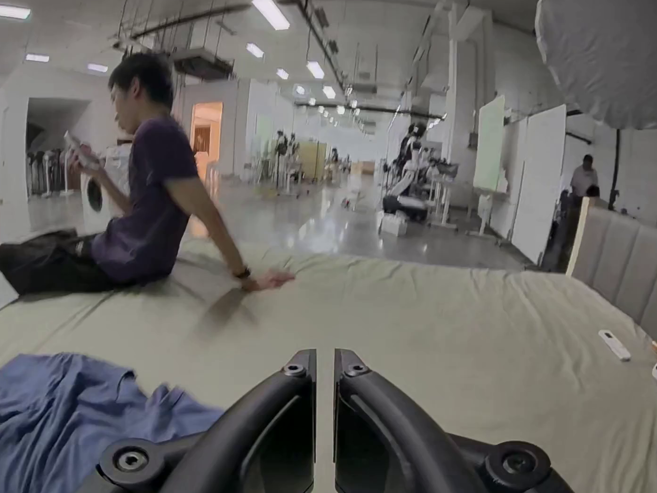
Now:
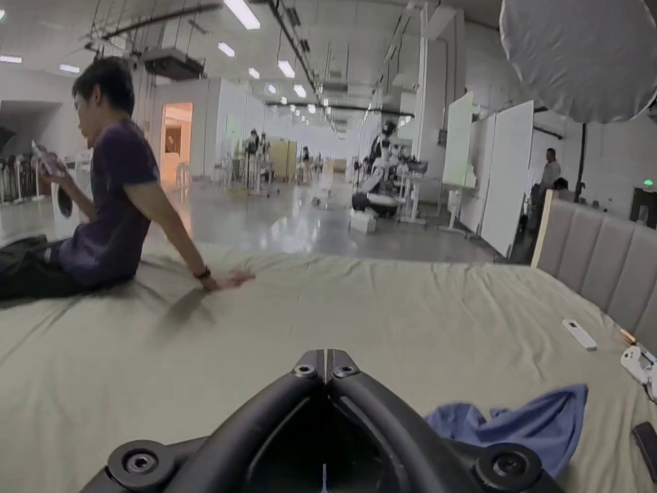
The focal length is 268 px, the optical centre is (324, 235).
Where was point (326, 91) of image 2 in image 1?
[355, 92]
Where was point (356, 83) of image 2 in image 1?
[385, 84]
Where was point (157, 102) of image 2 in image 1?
[187, 101]
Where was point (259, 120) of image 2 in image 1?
[288, 121]
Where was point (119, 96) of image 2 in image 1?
[158, 90]
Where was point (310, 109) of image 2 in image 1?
[339, 110]
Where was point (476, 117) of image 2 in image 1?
[507, 121]
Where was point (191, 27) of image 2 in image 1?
[219, 27]
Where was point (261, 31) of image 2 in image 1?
[290, 32]
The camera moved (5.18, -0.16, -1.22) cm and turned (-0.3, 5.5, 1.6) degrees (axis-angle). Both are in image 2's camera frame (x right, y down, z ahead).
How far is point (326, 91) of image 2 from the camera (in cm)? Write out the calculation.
Same point in image 1: (355, 92)
Lens distortion: too large to triangulate
Depth by eye ~ 679.3 cm
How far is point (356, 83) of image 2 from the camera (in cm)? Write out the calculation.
Same point in image 1: (385, 84)
Lens distortion: too large to triangulate
Depth by eye ~ 670.0 cm
